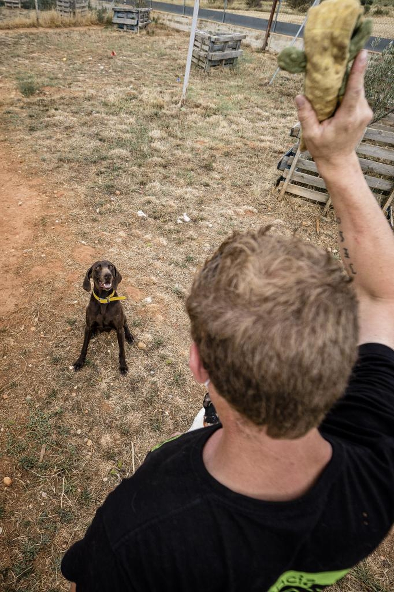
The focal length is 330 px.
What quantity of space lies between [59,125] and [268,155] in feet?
17.6

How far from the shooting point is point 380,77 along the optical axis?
6.78 m

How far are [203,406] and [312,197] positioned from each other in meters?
5.42

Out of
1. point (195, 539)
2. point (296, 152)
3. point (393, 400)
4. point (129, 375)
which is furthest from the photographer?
point (296, 152)

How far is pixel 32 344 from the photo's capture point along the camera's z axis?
3.83 meters

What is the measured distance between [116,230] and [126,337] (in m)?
2.30

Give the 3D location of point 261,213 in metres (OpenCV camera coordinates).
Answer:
(1.29, -1.65, 6.62)

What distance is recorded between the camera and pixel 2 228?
17.4ft

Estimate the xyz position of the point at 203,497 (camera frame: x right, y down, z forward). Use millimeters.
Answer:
(18, 535, 879)

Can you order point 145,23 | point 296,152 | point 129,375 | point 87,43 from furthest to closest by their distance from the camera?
point 145,23 > point 87,43 > point 296,152 > point 129,375

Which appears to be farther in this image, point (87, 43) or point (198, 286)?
point (87, 43)

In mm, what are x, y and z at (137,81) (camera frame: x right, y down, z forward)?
(-2107, -7629, 11781)

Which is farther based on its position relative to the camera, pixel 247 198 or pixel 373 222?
pixel 247 198

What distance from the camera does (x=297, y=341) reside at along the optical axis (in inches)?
30.5

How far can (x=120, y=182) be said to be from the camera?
6688 millimetres

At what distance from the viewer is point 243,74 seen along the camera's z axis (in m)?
14.1

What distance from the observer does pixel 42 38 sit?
14891mm

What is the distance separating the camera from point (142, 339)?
407 centimetres

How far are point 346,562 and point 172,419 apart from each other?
8.65ft

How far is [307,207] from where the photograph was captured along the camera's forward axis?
6.91m

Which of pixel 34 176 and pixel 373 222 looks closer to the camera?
pixel 373 222

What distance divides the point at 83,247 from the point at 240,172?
4.30 meters

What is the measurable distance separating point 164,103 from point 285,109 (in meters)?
4.41
